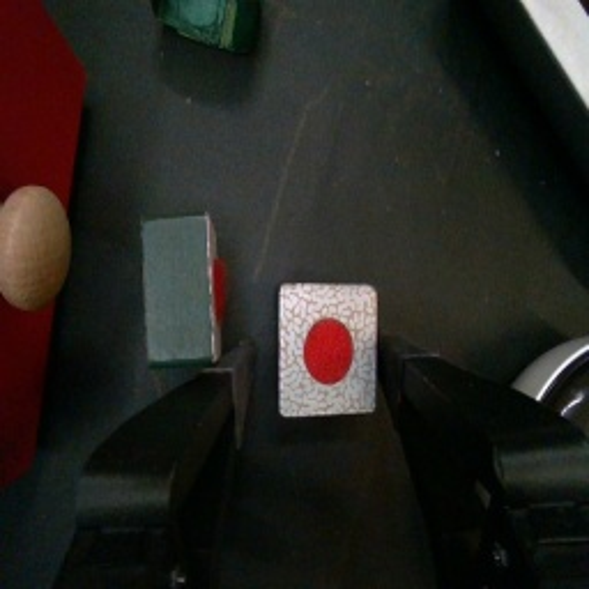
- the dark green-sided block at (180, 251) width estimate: 0.9 inches
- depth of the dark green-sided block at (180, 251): 4.7 inches
